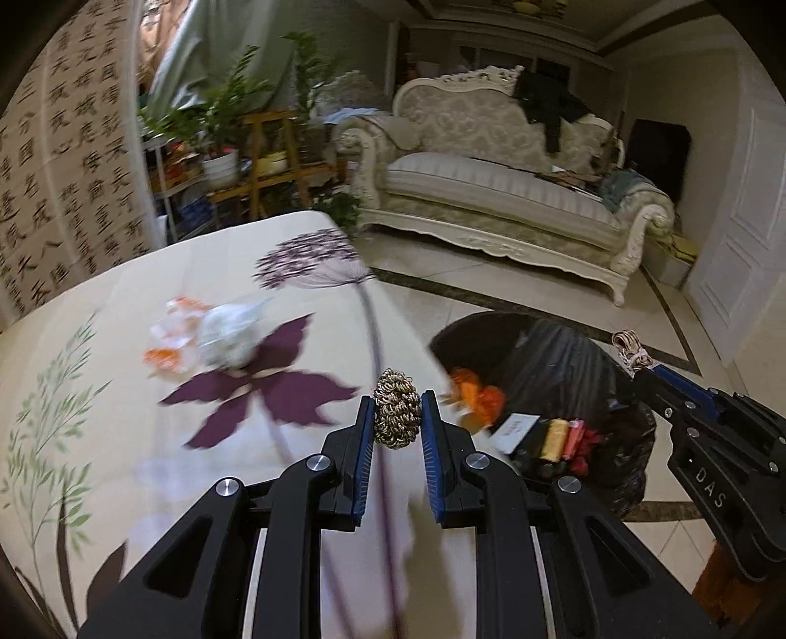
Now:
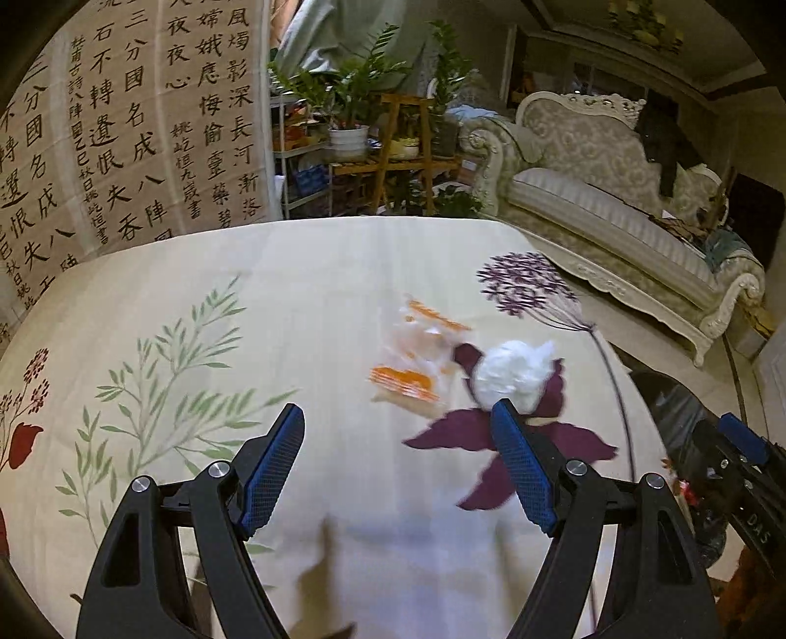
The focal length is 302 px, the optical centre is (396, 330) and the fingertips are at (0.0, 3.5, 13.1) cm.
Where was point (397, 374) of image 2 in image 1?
[157, 353]
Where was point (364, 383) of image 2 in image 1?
[142, 366]
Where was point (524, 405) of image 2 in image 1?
[230, 358]
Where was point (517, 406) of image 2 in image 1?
[226, 358]
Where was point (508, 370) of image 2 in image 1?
[211, 329]
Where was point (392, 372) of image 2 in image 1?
[154, 352]
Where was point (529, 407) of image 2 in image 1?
[234, 358]
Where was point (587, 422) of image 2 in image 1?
[324, 367]
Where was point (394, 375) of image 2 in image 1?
[155, 355]
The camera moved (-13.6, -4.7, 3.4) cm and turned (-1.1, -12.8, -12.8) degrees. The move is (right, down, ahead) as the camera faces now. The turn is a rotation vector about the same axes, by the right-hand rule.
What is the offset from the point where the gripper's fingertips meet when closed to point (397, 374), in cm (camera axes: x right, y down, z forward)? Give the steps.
In image 1: (157, 353)
Lens distortion: too large to triangulate
Estimated depth ≈ 17.4 cm
Right of the camera = (x - centre x) × depth / focal length = (397 - 396) × 17.4 / 302 = 0.1 cm
Down from the camera = (y - centre y) × depth / focal length = (374 - 330) × 17.4 / 302 = 2.5 cm
Offset = (right, down, depth) - fingertips = (0.1, 2.5, 17.4) - (0.0, 3.5, 13.1) = (0.1, -1.0, 4.3) cm
If I closed now, would that point be between the fingertips? no
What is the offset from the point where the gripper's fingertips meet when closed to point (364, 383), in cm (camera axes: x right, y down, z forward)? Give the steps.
In image 1: (142, 366)
Lens distortion: too large to triangulate
Estimated depth ≈ 18.3 cm
Right of the camera = (x - centre x) × depth / focal length = (364 - 396) × 18.3 / 302 = -1.9 cm
Down from the camera = (y - centre y) × depth / focal length = (383 - 330) × 18.3 / 302 = 3.2 cm
Offset = (right, down, depth) - fingertips = (-1.9, 3.2, 18.3) - (0.0, 3.5, 13.1) = (-1.9, -0.3, 5.2) cm
If I closed now, would that point be between the fingertips? no
